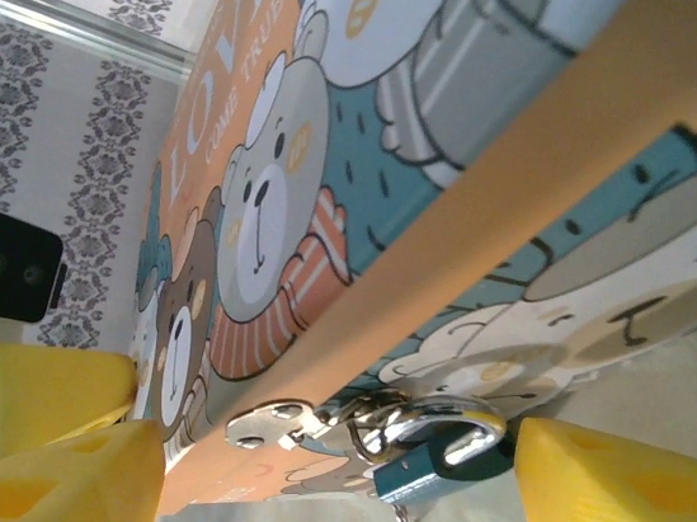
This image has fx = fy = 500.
Tell me how far it is between the spot at column 540, row 432 and the spot at column 418, row 341. In meters, please. Return JSON. -> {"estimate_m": 0.031}
Kindly provide the distance between the spot at column 215, row 206 and the spot at column 149, row 384. In meters, please. Return JSON. -> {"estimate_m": 0.056}
checking depth order, the spot at column 215, row 206 or the spot at column 668, row 307 nearer the camera? Return JSON. -> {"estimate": "spot at column 668, row 307"}
